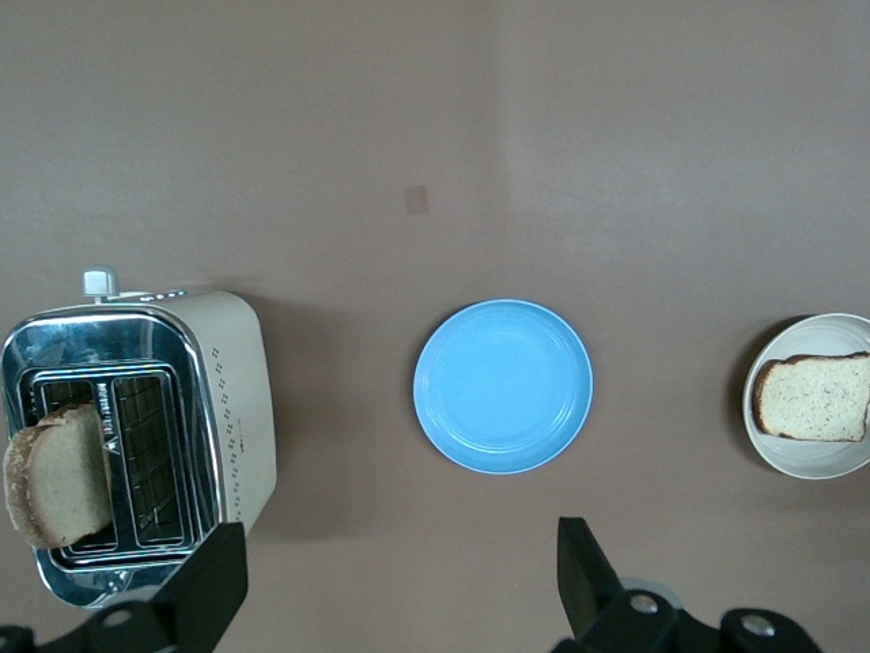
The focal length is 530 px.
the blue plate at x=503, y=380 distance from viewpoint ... 594 millimeters
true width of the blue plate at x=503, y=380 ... 198 millimeters
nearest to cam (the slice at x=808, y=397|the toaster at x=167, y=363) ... The toaster
